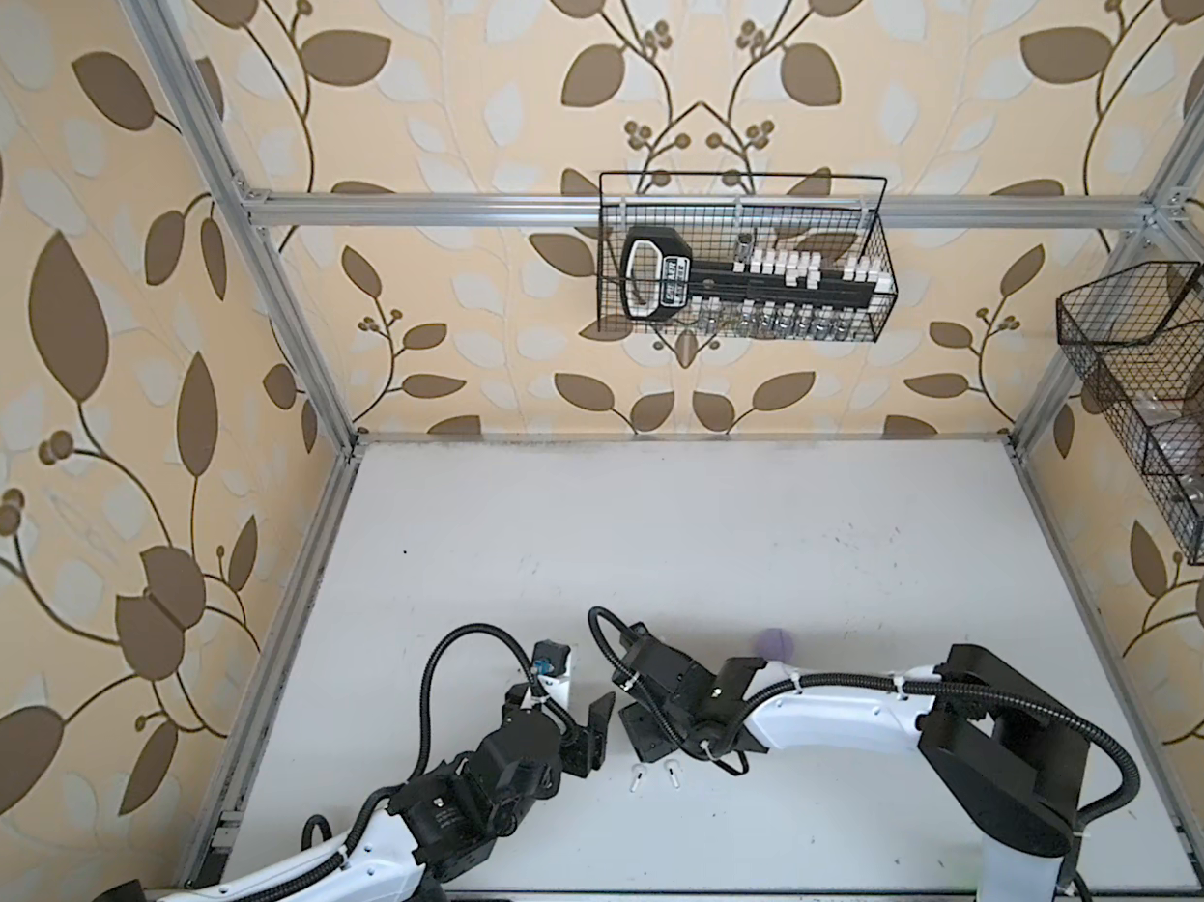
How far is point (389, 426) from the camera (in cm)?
125.3
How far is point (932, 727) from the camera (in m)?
0.485
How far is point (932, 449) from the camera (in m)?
1.226
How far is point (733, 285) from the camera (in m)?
0.844
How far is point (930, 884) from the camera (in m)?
0.792
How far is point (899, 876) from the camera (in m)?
0.802
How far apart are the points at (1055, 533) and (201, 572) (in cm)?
125.3
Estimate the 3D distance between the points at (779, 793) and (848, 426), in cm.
65.4
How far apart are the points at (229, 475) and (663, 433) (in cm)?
67.1
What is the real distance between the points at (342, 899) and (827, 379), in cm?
97.1
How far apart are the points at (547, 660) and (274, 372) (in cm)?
68.1
